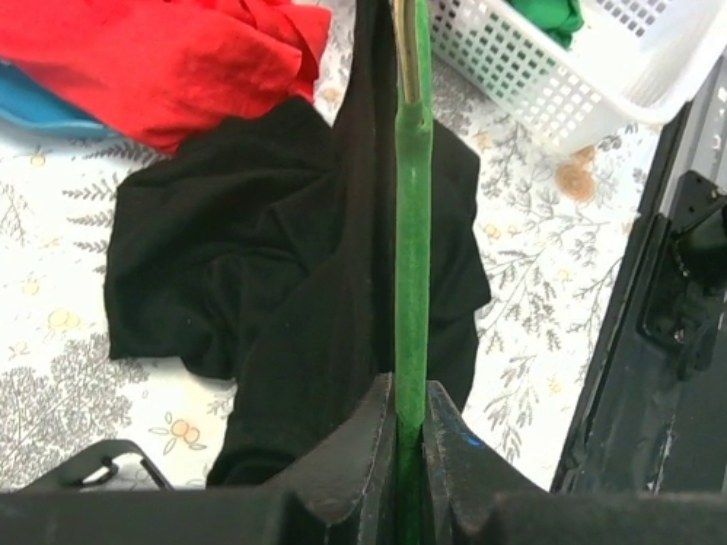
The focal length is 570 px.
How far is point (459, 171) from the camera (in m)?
0.413
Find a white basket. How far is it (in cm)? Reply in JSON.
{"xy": [662, 24], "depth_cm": 55.9}
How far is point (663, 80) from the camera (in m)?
0.465
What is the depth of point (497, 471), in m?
0.085
